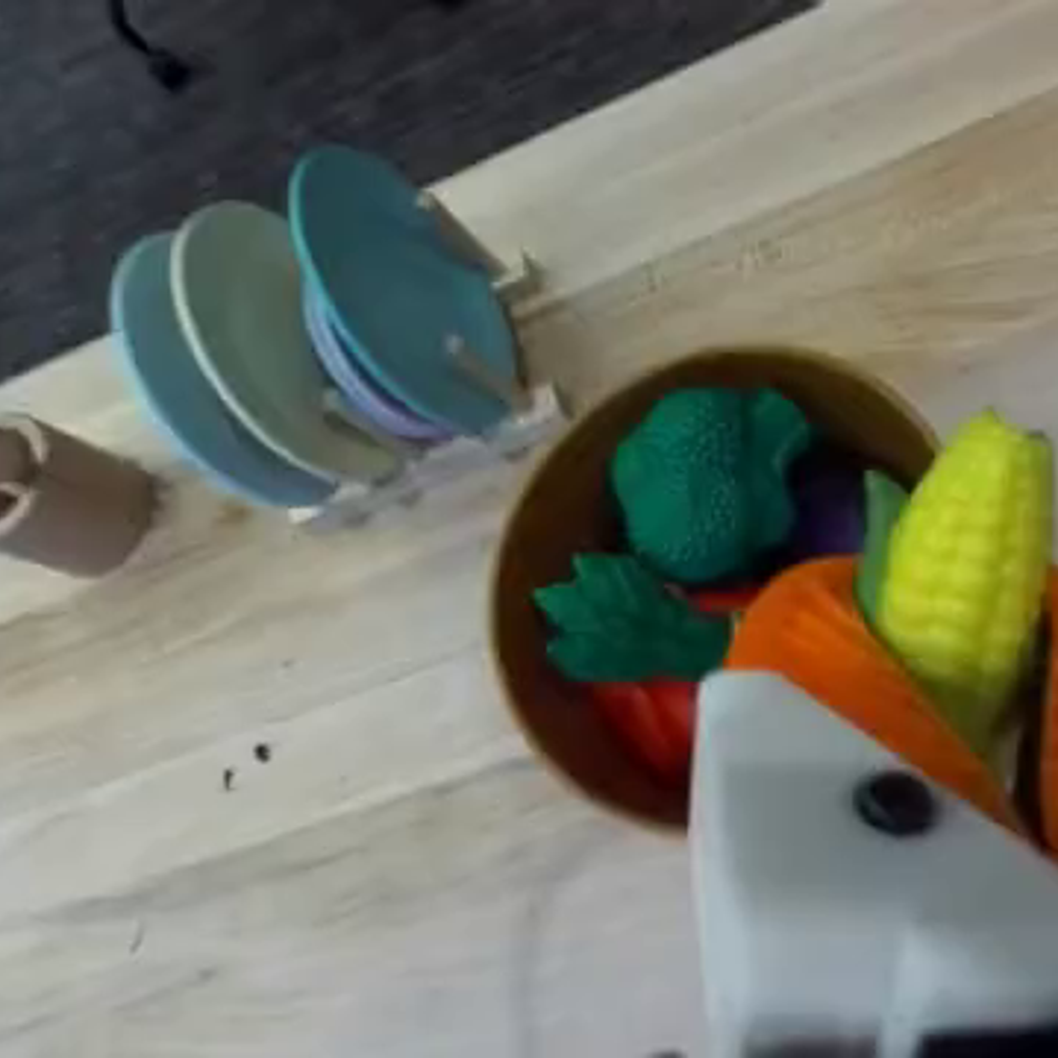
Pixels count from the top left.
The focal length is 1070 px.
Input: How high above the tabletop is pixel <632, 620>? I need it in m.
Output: Approximately 0.102 metres
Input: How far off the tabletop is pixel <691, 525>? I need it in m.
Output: Approximately 0.103 metres
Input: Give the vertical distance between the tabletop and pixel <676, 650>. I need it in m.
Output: Approximately 0.090 metres
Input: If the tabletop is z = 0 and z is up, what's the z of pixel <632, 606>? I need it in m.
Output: Approximately 0.104 metres
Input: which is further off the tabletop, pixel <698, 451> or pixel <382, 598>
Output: Pixel <698, 451>
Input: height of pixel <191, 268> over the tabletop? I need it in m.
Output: Approximately 0.117 metres
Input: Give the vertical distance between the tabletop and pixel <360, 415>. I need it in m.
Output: Approximately 0.056 metres
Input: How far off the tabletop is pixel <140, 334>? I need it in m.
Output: Approximately 0.120 metres
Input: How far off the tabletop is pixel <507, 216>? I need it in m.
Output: Approximately 0.000 metres
